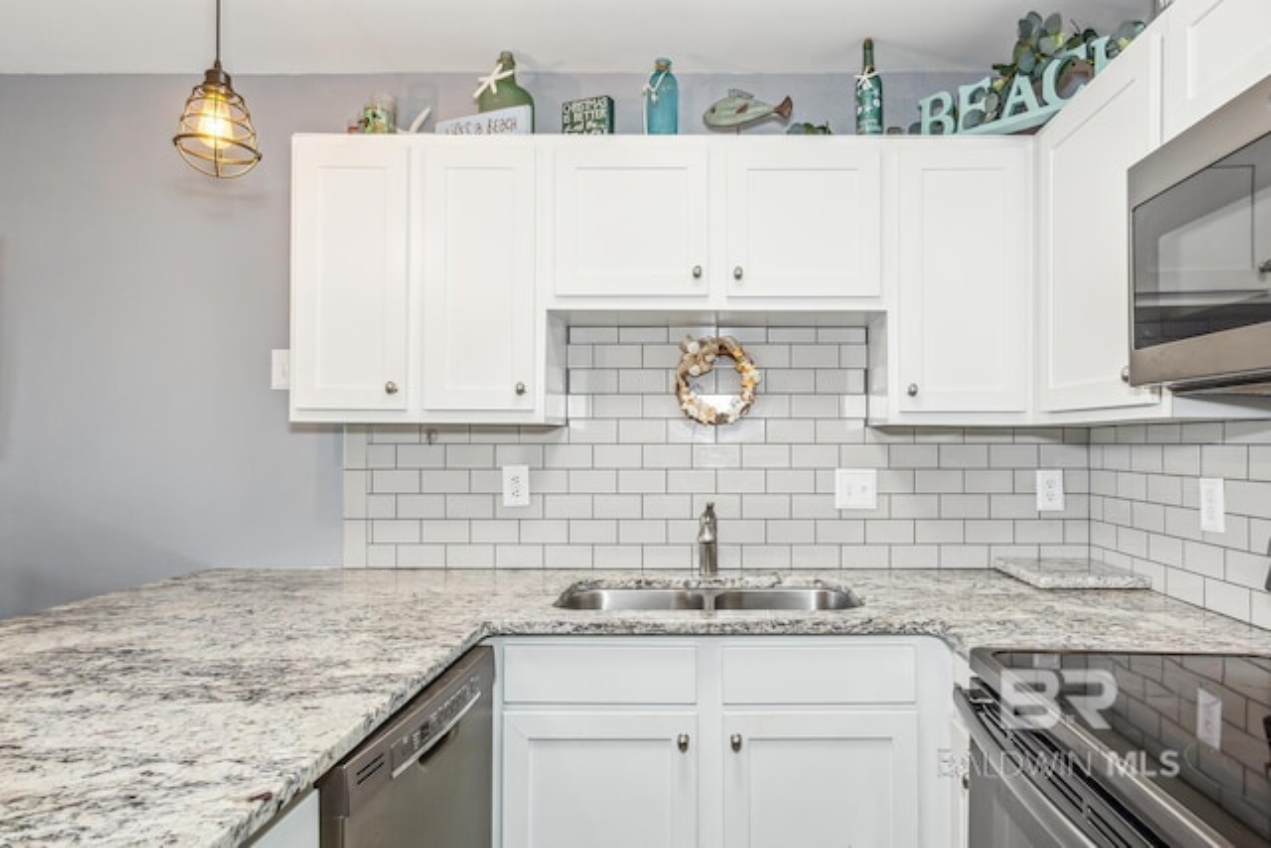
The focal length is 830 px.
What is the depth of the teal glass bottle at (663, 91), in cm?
227.0
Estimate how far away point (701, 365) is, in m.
2.45
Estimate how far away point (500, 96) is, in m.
2.31
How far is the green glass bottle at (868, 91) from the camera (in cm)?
224.6
